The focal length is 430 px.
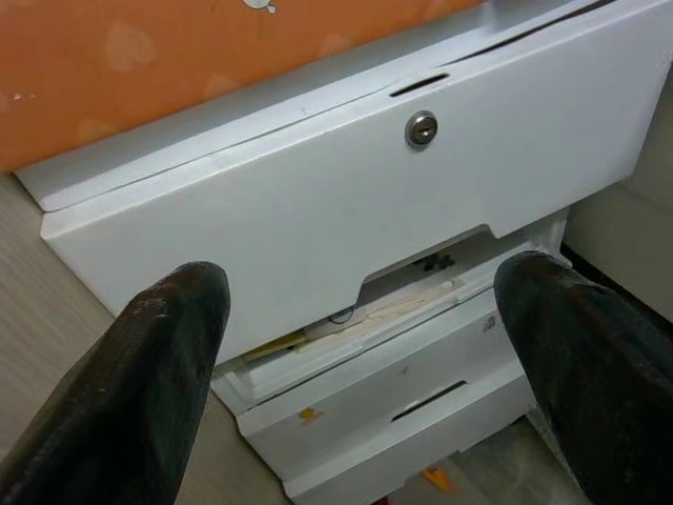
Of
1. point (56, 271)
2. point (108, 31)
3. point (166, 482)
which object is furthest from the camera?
point (56, 271)

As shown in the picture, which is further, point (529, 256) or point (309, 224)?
point (309, 224)

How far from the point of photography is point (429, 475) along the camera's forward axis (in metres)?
0.78

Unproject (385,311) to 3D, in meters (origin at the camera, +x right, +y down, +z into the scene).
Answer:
(0.051, 0.068, 0.475)

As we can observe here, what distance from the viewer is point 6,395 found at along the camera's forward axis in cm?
15.5

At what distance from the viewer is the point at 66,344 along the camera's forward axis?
0.653ft

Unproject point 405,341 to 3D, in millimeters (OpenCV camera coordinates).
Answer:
(71, 98, 461)

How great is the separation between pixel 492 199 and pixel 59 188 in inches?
10.56

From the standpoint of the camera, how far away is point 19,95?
0.577 ft

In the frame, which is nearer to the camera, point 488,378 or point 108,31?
point 108,31

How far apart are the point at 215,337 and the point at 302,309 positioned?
215 millimetres

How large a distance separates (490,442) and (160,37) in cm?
87.8

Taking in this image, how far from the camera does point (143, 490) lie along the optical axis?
6.2 centimetres

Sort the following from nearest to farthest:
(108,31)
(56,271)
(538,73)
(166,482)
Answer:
(166,482)
(108,31)
(56,271)
(538,73)

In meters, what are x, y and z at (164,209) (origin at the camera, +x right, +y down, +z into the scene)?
(-0.090, -0.021, 0.219)

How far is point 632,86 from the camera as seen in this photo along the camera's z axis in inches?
11.56

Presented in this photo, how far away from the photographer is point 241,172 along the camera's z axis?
222 mm

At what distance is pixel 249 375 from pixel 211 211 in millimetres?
253

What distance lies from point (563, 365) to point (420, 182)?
8.17 inches

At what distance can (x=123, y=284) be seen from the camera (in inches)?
9.38

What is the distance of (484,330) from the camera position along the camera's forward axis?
1.587ft

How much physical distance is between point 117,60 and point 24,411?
146 mm

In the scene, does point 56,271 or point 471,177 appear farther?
point 471,177
